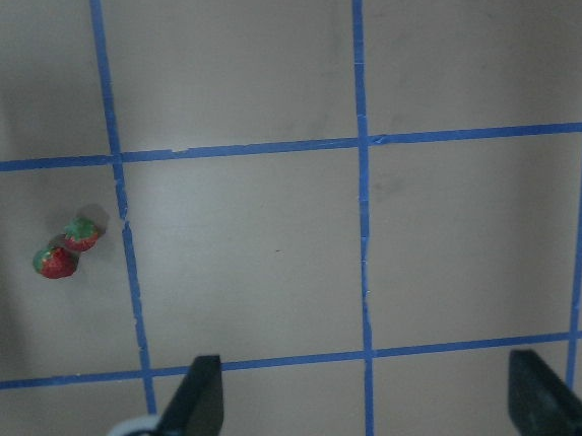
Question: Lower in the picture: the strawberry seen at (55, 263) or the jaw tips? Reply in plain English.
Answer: The jaw tips are lower in the picture.

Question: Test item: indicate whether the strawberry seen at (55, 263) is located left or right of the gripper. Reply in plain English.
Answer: The side of the gripper that the strawberry seen at (55, 263) is on is the left.

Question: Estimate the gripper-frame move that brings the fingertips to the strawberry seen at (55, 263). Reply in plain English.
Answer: The hand-frame displacement from the fingertips to the strawberry seen at (55, 263) is 27.7 cm left, 4.0 cm down and 28.9 cm forward.

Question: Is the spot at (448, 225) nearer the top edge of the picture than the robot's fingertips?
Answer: Yes.

